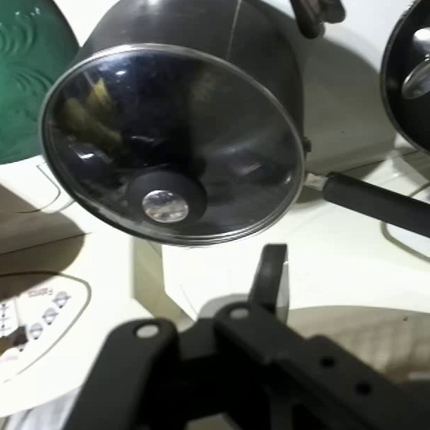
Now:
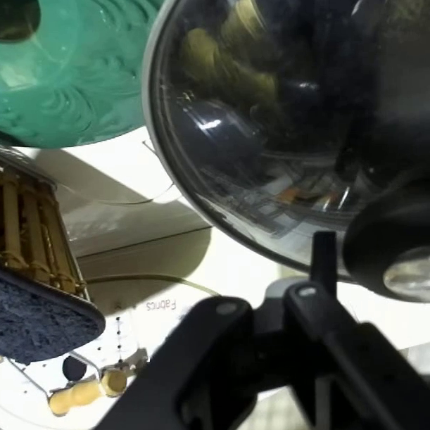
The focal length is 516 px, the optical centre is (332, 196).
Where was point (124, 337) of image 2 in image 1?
[7, 318]
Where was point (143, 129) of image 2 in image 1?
[38, 157]
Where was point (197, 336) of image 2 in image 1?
on the gripper
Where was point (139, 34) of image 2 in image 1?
[40, 98]
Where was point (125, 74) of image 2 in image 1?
[28, 120]
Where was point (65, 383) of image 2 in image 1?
out of view
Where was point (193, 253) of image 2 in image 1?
[69, 253]
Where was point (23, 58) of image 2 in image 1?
out of view
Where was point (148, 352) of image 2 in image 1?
[27, 328]
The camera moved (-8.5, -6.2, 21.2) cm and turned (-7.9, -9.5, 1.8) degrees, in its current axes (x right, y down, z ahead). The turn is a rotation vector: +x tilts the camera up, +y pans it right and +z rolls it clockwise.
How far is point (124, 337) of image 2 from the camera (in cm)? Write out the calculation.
In image 1: (7, 318)
Lens distortion: small
With the camera's turn undone = (7, 318) rotated by (7.9, 9.5, -1.8) degrees = (124, 246)
Disparity in y = 246 - 337 = -91 px
Pixels from centre = 246 - 196 = 50 px
Depth = (focal length * move down - pixels from centre * move ahead) / disparity = (516 * (-6.2) - 50 * 21.2) / (-91) = (-3199.2 - 1060) / (-91) = -4259.2 / (-91) = 46.8 cm
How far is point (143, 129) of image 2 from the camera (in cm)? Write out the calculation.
In image 1: (38, 157)
Lens distortion: small
With the camera's turn undone = (38, 157) rotated by (7.9, 9.5, -1.8) degrees = (136, 97)
Disparity in y = 97 - 129 = -32 px
Pixels from centre = 97 - 196 = -99 px
Depth = (focal length * move down - pixels from centre * move ahead) / disparity = (516 * (-6.2) - (-99) * 21.2) / (-32) = (-3199.2 - (-2098.8)) / (-32) = -1100.4 / (-32) = 34.4 cm
